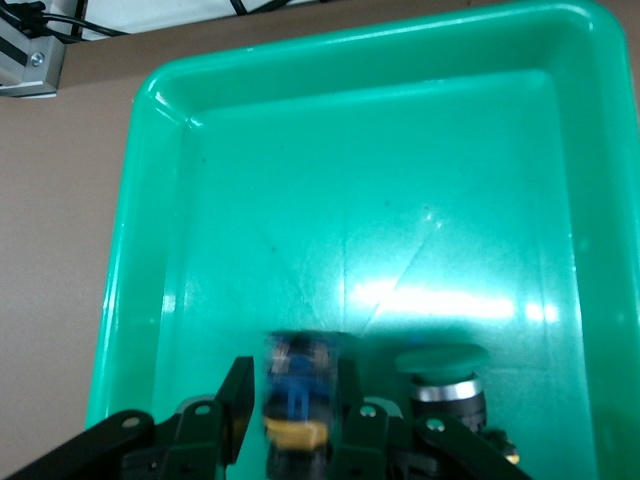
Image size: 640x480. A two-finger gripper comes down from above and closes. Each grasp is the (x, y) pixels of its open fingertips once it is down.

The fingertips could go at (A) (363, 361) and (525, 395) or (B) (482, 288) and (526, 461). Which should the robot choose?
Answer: A

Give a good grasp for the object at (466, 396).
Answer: [[435, 441], [444, 319]]

